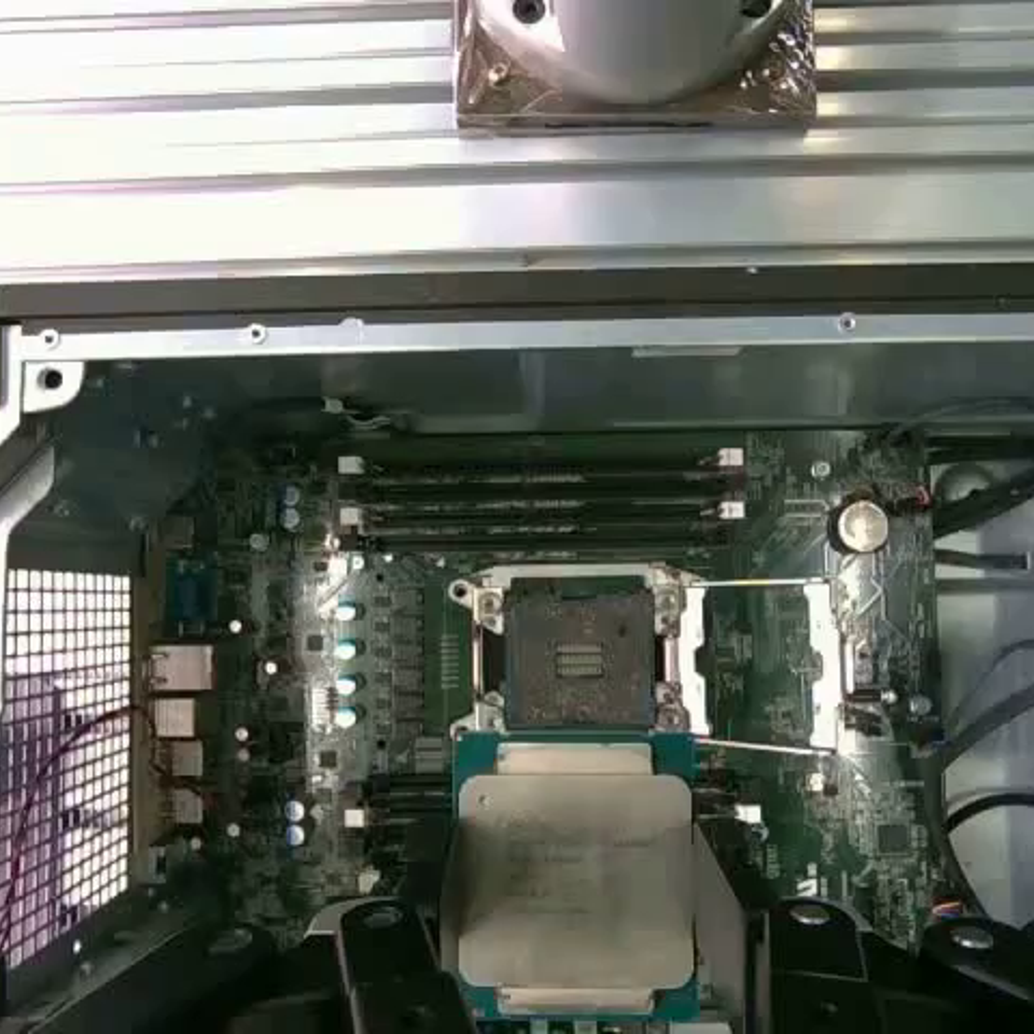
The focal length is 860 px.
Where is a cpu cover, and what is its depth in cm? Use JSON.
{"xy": [539, 63], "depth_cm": 36.4}
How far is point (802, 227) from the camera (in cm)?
37.5
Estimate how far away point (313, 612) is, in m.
0.34
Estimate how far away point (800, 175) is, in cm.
37.8
